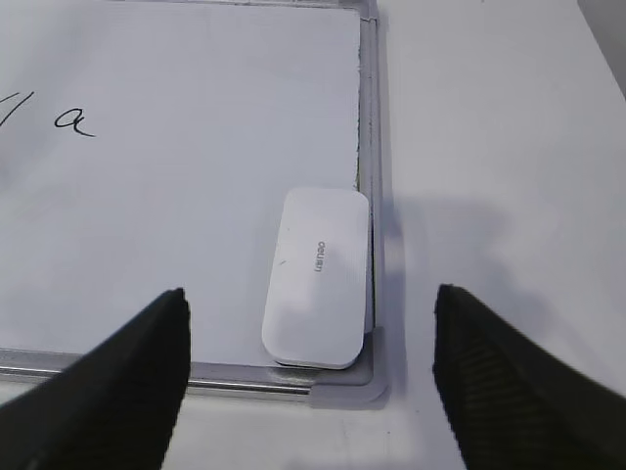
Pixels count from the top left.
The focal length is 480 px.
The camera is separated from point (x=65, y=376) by 8.0 cm.
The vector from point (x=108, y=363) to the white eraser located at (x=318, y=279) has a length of 22.4 cm.
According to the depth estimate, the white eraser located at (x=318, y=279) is 30.4 cm from the camera.
